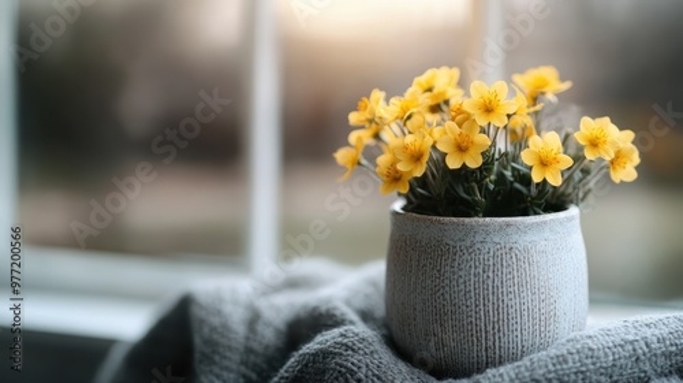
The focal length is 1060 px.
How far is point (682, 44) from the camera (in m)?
0.717
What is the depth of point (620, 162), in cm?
56.4
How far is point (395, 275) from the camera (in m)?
0.579
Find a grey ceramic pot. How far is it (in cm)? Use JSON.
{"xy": [482, 287], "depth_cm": 54.6}
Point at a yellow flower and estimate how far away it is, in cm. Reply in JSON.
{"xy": [541, 82], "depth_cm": 59.7}
